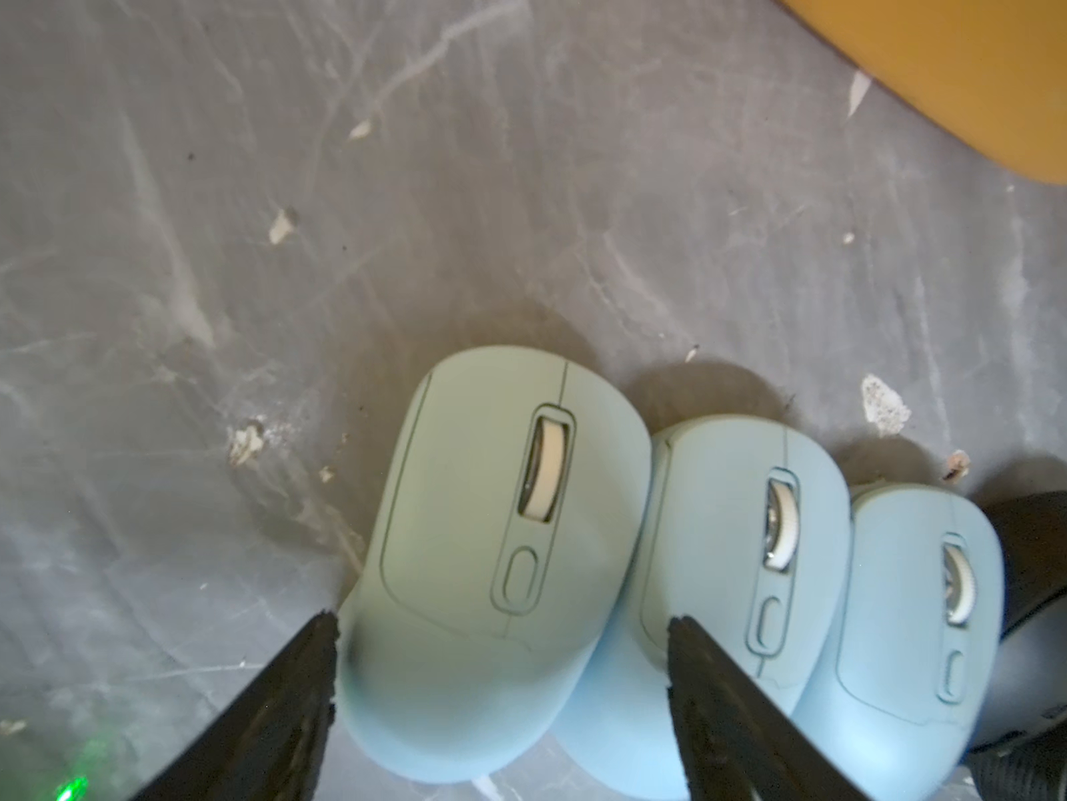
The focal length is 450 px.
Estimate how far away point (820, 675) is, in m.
0.112
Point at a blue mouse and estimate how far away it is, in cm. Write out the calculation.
Location: (747, 526)
Edges: (627, 582), (820, 650)
Size in the image = √((820 - 627)² + (650 - 582)²) = 205 px
True size ≈ 4.8 cm
Distance = focal length × true size / size in the image = 450 × 4.8 / 205 = 10.5 cm
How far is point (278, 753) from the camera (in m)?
0.077
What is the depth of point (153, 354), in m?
0.099
